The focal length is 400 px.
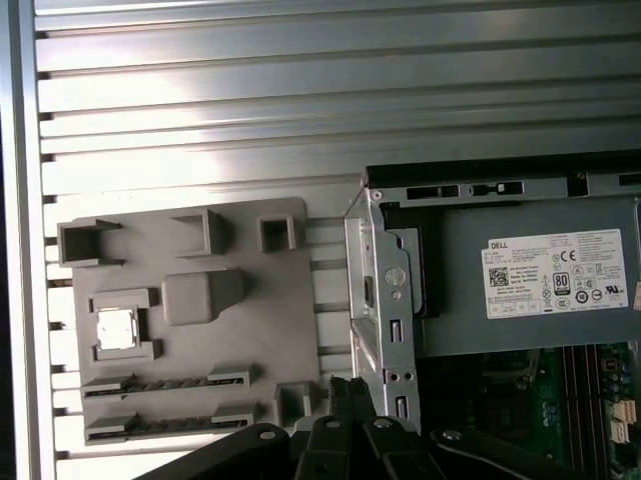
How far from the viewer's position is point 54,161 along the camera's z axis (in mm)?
377

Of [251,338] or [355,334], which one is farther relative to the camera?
[251,338]

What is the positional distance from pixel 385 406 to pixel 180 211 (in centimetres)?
23.0

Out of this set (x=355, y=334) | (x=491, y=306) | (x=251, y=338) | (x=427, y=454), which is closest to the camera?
(x=427, y=454)

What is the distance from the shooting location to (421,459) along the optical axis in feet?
0.293

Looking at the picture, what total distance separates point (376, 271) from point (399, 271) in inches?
0.45

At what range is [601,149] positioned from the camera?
377 millimetres

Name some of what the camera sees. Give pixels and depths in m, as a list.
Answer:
- grey fixture plate [250, 311]: 0.362 m
- cpu [117, 330]: 0.350 m

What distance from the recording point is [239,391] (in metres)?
0.359

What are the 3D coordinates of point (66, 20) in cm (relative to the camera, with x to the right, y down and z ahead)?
(-24.3, -21.9, 37.8)

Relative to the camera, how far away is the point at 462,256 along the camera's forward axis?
0.212m

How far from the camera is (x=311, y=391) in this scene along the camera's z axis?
351 mm

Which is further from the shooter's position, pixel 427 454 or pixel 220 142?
pixel 220 142

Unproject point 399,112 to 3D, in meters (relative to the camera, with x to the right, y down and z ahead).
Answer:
(0.076, -0.128, 0.375)

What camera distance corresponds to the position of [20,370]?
366 mm

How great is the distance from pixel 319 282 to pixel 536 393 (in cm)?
21.6

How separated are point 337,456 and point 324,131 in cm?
32.3

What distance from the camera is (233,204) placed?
367 mm
